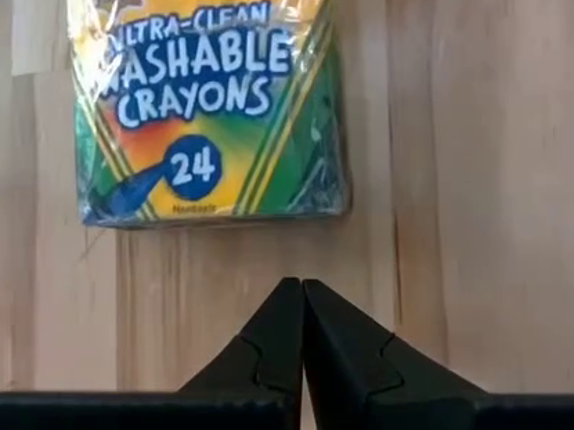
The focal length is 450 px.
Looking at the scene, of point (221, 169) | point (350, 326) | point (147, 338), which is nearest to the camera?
point (350, 326)

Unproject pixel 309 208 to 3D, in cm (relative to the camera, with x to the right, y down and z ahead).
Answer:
(0.5, -0.2, 11.2)

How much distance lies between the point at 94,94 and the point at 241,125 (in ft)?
0.14

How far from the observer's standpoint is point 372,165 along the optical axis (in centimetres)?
12.9

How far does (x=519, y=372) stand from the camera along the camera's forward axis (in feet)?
0.39

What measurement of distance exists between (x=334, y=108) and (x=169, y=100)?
1.67 inches

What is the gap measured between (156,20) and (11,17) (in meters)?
0.09

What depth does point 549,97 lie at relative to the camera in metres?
0.12

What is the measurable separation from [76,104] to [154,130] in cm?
2.6

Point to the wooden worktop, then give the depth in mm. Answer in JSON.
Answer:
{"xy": [473, 220], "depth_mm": 123}

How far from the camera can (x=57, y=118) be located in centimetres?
15.1

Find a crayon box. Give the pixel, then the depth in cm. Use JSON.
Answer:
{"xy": [208, 96], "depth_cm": 10.8}

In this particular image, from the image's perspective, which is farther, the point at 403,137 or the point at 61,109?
the point at 61,109

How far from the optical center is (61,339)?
0.473 feet

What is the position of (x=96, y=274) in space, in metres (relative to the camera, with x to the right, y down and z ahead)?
(-0.063, 0.020, 0.143)

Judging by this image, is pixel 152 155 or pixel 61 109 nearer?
pixel 152 155

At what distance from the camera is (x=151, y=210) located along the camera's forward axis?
111 mm

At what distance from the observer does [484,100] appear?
0.411 feet

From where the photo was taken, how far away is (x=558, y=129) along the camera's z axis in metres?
0.12
